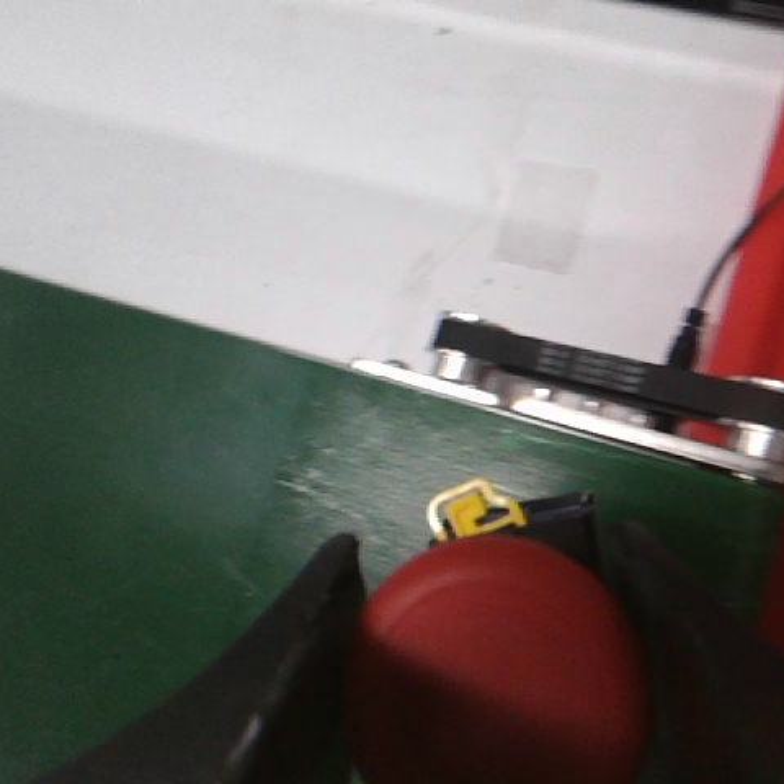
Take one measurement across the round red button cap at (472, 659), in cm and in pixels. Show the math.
Real span ≈ 3.2 cm
Opposite edges: (350, 659), (641, 659)
Apparent span = 641 − 350 = 291 px
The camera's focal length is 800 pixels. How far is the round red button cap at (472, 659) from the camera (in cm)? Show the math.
Depth = focal length × real span / apparent span = 800 × 3.2 / 291 = 8.8 cm
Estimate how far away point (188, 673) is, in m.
0.23
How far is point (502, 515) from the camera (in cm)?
12.1
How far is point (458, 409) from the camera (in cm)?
22.2
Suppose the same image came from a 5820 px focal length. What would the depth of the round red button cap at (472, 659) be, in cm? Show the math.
Depth = focal length × real span / apparent span = 5820 × 3.2 / 291 = 64.0 cm
